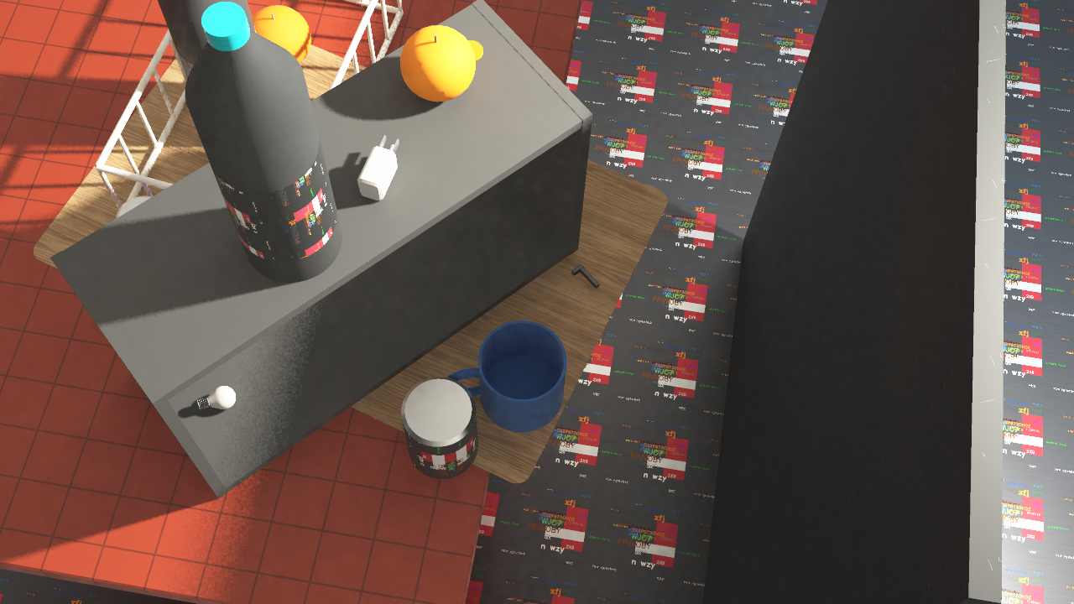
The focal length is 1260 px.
**What's the as-the-crow-flies distance from the bottle @ x=263, y=148 to the hex key @ x=586, y=274, in meters?**
0.57

**What's the as-the-crow-flies distance from the mug @ x=519, y=375 to the bulb @ x=218, y=398, in meters?**
0.32

**What's the as-the-crow-flies distance from the point at x=469, y=84 to the point at x=31, y=497, in meters?**
0.63

**What's the as-the-crow-flies distance from the point at x=517, y=425 to the point at x=463, y=310, in meters?**
0.15

**What's the as-the-crow-flies distance from the point at x=54, y=294 to the point at x=370, y=352, in meters?**
0.37

